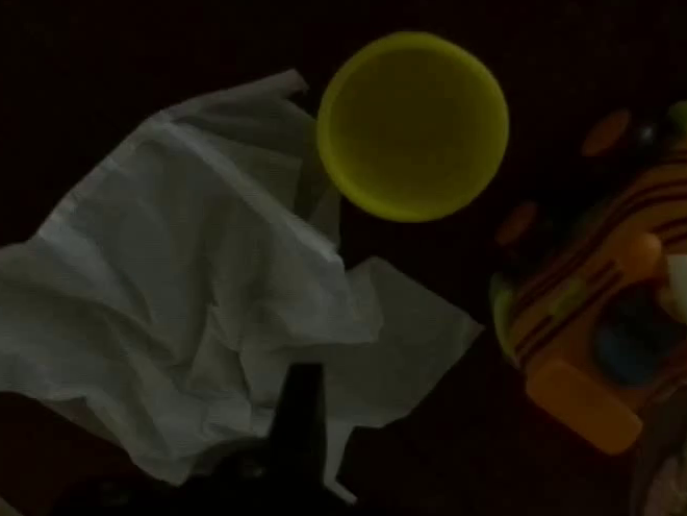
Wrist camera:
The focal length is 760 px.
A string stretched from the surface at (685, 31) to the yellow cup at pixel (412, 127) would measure 10 cm.
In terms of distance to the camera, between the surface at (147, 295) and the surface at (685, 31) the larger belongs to the surface at (147, 295).
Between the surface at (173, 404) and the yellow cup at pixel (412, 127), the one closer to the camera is the yellow cup at pixel (412, 127).
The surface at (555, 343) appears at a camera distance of 25 cm.
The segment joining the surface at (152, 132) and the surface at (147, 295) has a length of 6 cm.
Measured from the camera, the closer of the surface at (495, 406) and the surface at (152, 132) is the surface at (152, 132).
